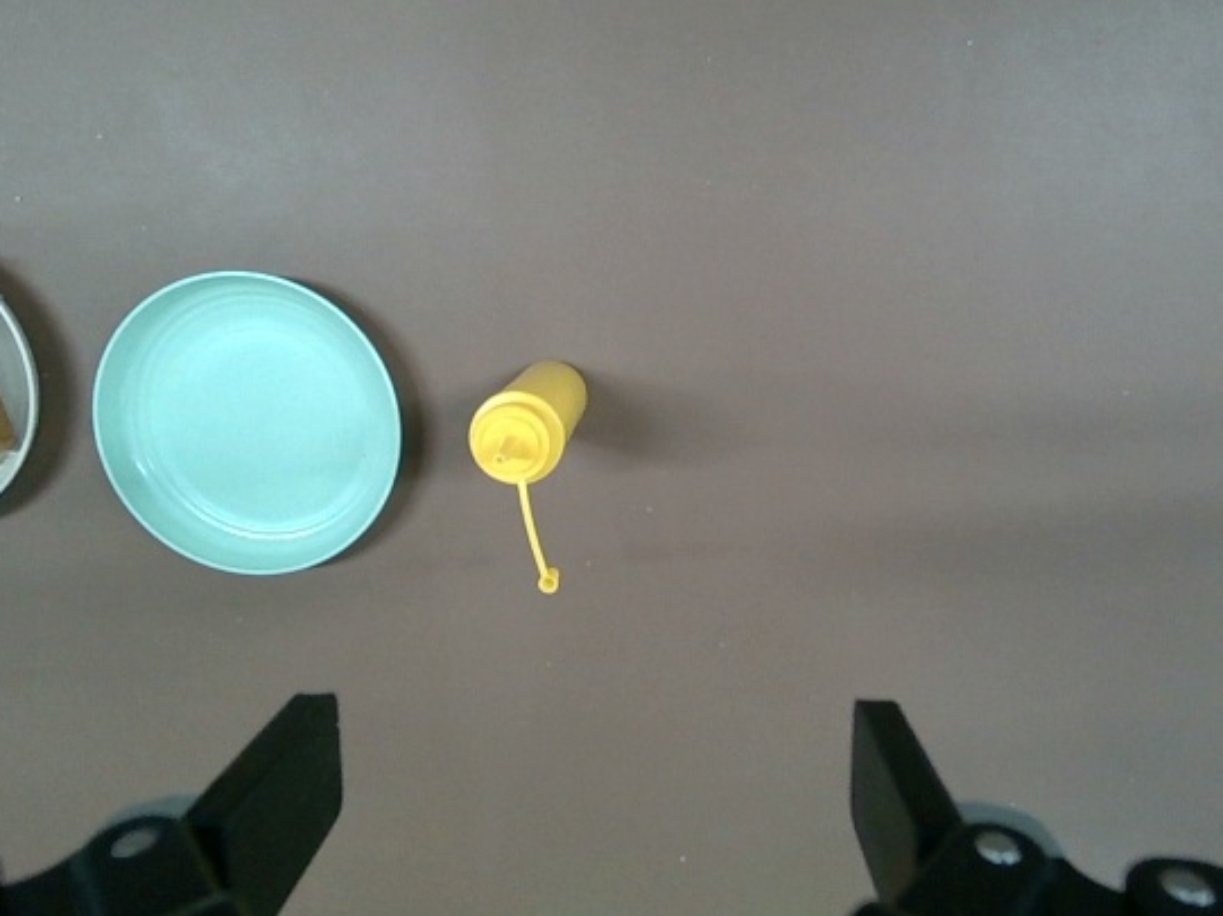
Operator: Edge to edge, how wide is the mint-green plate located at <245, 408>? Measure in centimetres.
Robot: 19.8 cm.
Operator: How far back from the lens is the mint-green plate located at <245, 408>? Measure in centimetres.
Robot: 57.4 cm.
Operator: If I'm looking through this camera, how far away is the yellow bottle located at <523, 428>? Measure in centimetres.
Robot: 42.3 cm.
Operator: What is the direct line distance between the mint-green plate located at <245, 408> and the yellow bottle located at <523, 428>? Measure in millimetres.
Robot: 256 mm.
